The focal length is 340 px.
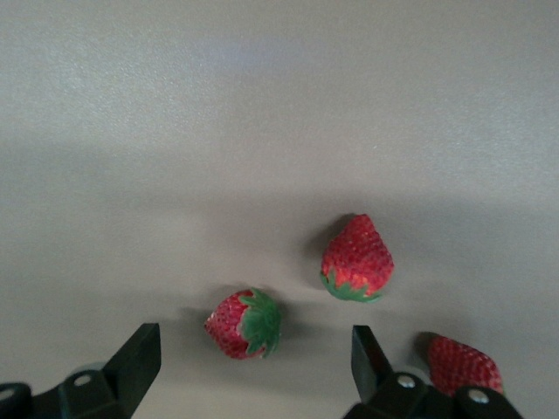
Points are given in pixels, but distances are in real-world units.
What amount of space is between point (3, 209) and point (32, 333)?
6.4 centimetres

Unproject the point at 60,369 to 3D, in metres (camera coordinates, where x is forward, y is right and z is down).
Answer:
(0.173, -0.114, 0.082)

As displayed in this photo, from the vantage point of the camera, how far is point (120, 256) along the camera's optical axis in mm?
165

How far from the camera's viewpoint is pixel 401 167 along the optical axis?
6.26 inches

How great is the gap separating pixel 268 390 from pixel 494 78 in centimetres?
18.9

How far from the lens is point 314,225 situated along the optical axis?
0.163 m

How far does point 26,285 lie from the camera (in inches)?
6.54

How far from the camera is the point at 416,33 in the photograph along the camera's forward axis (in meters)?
0.149

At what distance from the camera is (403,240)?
0.542ft

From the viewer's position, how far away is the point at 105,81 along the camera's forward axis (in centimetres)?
15.1

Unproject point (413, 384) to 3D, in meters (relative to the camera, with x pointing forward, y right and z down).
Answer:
(0.103, 0.040, 0.053)

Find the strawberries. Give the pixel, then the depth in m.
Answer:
(356, 259), 0.143 m

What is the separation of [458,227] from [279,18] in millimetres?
128

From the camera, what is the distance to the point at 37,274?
0.542ft

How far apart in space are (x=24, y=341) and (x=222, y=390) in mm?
104
